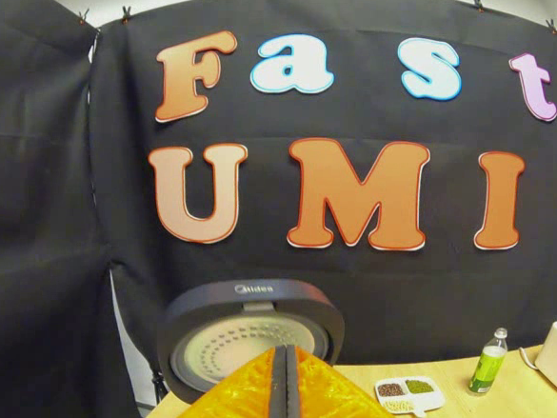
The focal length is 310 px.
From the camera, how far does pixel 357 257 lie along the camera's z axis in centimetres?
74.0

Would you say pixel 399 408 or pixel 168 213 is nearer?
pixel 399 408

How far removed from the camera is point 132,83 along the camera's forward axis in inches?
34.31

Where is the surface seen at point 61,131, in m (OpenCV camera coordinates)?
(-0.676, -0.280, 0.749)

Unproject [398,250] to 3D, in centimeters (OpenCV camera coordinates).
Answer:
(30.1, 11.8, 71.5)

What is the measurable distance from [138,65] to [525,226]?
131.3 cm

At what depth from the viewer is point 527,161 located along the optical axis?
2.049 ft

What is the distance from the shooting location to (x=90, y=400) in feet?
2.196

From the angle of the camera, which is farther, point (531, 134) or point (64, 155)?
point (64, 155)

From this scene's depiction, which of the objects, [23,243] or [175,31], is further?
[175,31]

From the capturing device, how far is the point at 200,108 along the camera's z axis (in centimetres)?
81.8

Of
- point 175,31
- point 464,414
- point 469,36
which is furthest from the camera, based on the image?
point 175,31

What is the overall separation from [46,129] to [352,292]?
3.349 feet

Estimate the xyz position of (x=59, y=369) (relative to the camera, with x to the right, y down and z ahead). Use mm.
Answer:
(-635, 515, 590)

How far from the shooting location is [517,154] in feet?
2.073

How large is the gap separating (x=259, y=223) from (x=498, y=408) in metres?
0.802

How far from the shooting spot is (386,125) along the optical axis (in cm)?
71.3

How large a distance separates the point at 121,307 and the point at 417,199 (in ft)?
3.329

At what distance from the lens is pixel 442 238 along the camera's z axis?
68.8 cm

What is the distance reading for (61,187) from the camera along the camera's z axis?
74.6cm

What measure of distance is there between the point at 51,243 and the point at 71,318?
259 millimetres

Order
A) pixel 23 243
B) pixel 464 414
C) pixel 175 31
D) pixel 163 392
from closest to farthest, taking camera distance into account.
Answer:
pixel 464 414, pixel 23 243, pixel 175 31, pixel 163 392

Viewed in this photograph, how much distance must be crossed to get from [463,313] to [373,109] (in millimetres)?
664
